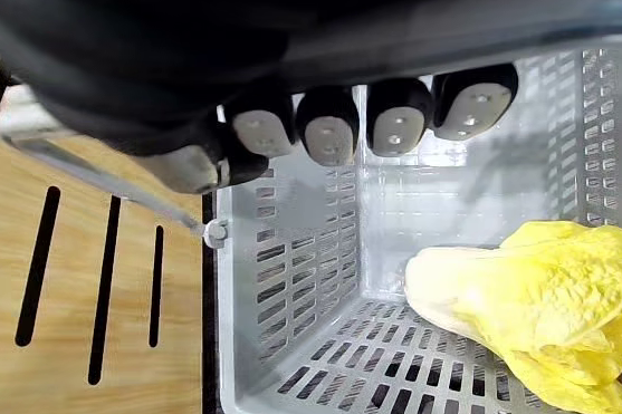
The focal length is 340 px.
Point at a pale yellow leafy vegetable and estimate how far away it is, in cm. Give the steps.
Location: (534, 302)
Edges: (524, 386), (525, 223)
Apparent size = √((525 − 524)² + (386 − 223)²) = 163 px
Actual size ≈ 11.2 cm
Distance = focal length × actual size / apparent size = 340 × 11.2 / 163 = 23.4 cm
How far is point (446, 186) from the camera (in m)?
0.34
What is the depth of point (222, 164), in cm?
9.8
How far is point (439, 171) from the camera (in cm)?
34.4
